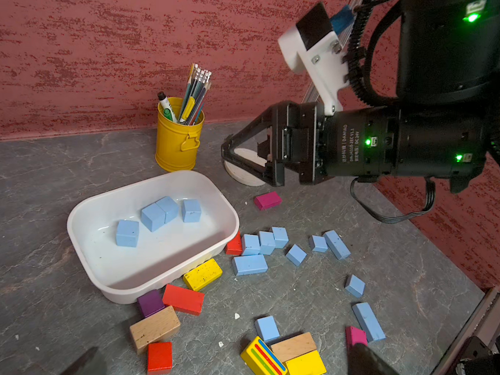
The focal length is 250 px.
[INFO] the white tray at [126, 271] along-axis offset from the fingertips: 24.6cm.
[INFO] the wooden block at [158, 328] distance from fingertips: 26.2cm.
[INFO] sideways move to the white tray: 15.7cm left.
[INFO] the blue block at [370, 325] sideways distance from gripper: 25.2cm right.
[INFO] lateral gap from the jaws to the red block at [184, 299]: 6.4cm left.
